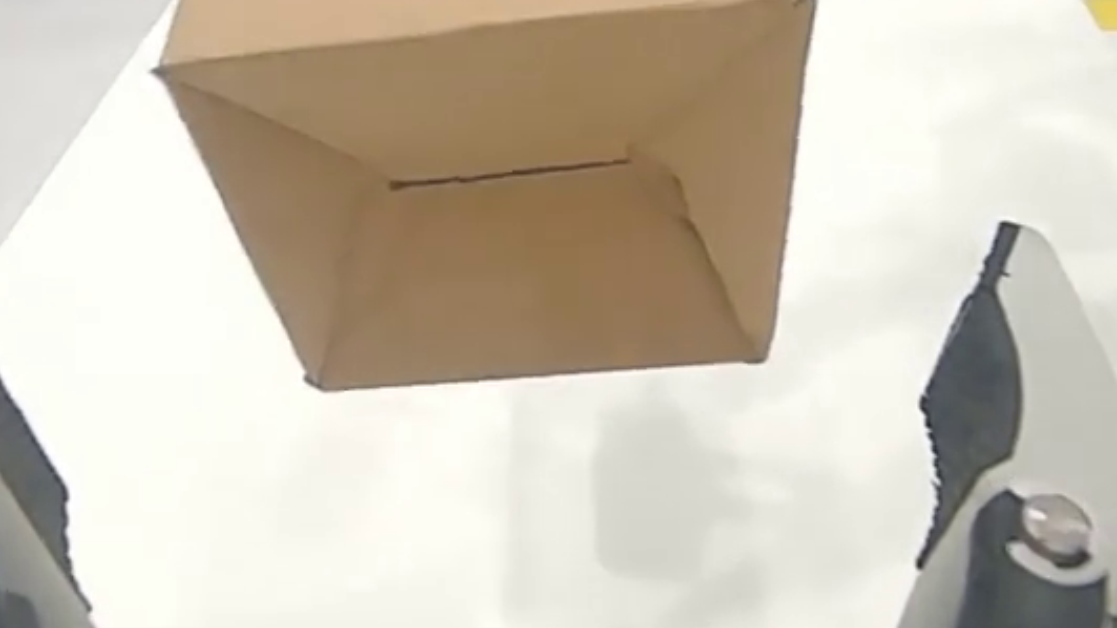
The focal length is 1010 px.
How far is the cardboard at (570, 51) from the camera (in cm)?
12.8
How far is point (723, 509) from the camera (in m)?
0.369
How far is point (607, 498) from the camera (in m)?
0.377
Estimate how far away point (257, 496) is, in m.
0.392
